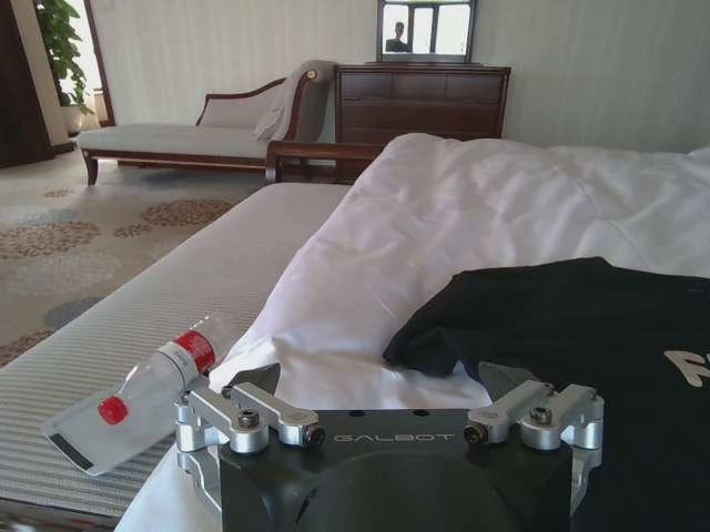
**What distance separates point (663, 75) from the camera? Round it.**
approx. 306 cm

**camera to point (214, 252) distance pls
Round it.**
approx. 107 cm

**Judge whether point (81, 67) lies more than 260 cm away from the camera. True or false?**
true

